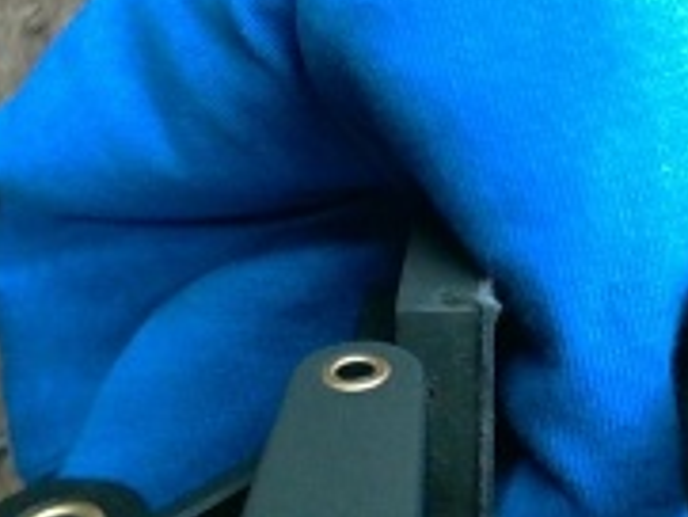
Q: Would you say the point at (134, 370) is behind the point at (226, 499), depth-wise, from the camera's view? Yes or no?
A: yes
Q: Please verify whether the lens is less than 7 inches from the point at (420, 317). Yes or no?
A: yes
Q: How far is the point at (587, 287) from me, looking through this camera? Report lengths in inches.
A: approx. 3.0 inches
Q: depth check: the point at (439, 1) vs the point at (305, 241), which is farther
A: the point at (305, 241)
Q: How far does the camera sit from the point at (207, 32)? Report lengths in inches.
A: approx. 3.5 inches
